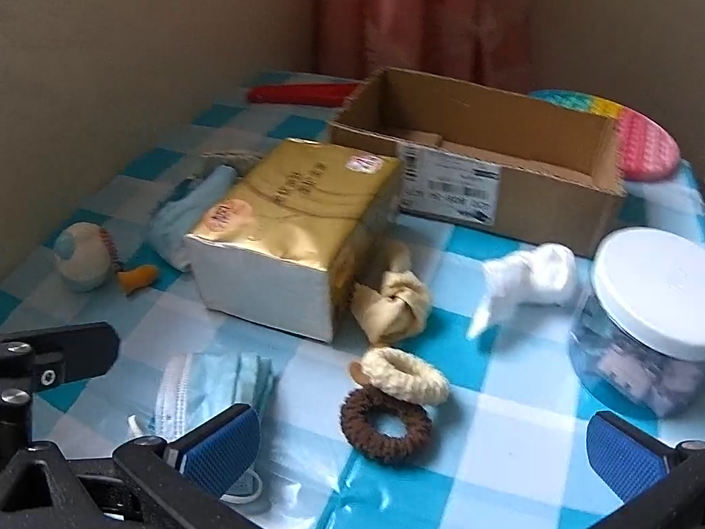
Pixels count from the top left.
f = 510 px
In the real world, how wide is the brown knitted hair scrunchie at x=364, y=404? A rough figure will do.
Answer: Approximately 5 centimeters.
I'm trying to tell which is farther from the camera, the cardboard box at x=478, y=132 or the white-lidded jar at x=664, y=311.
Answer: Probably the cardboard box.
